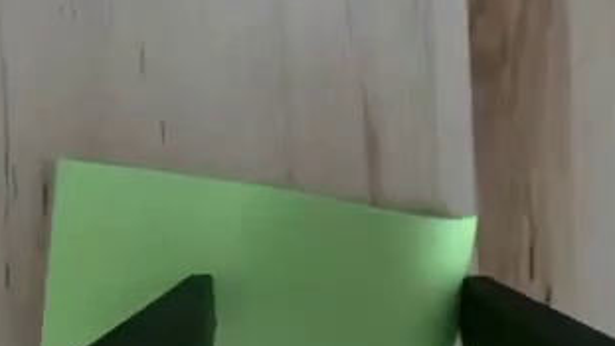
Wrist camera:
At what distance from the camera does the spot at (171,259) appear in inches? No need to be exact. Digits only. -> 4
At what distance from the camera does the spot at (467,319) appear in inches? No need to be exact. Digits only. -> 4
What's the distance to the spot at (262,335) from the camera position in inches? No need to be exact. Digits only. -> 4
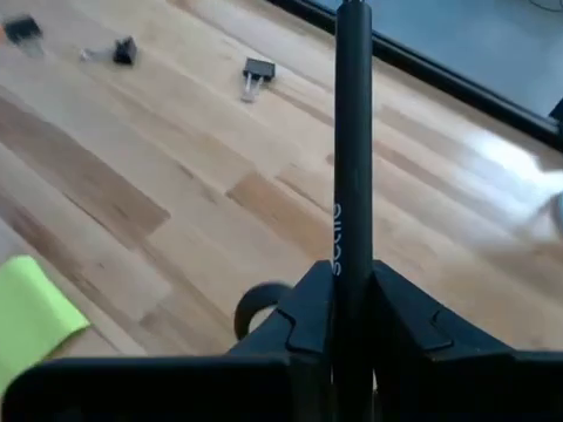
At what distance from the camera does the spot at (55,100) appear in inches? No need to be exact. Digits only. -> 16
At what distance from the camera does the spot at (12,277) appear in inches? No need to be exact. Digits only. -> 12
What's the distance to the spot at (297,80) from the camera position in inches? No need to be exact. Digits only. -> 17
